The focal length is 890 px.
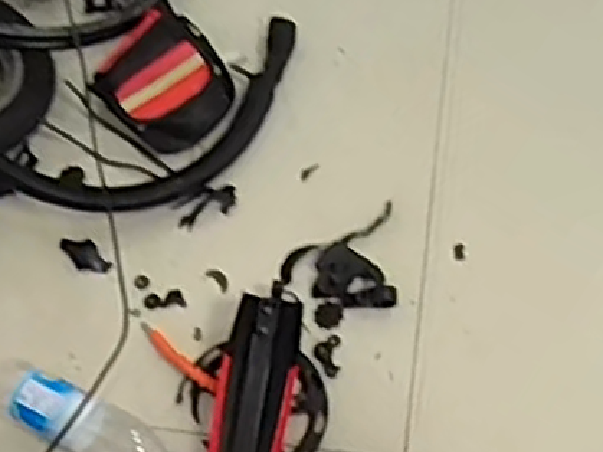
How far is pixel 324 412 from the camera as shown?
1.03 meters

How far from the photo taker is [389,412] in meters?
1.03

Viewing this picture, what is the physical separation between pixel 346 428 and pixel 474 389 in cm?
17.3

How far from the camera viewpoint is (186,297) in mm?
1095

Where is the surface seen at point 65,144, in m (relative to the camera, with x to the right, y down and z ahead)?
(-0.306, -0.105, 1.175)

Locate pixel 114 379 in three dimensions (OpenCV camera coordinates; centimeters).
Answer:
(-22.0, 18.1, 105.5)

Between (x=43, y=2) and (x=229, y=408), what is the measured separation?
646mm

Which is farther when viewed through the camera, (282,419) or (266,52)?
(266,52)

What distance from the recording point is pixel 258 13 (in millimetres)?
1287

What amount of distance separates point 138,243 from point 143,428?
0.24m

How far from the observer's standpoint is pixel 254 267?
43.55 inches

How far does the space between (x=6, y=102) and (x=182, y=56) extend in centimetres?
23.4

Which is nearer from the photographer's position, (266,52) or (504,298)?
(504,298)

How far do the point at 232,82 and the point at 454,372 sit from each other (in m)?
0.47

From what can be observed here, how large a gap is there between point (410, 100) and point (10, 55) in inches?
20.89

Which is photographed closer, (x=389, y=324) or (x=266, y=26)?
(x=389, y=324)

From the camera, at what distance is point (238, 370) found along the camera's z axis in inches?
40.41

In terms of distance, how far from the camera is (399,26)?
4.051 feet

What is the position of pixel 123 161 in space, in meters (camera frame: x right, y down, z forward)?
(-0.232, -0.083, 1.174)

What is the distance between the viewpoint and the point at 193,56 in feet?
3.86

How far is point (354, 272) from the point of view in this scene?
3.542 feet
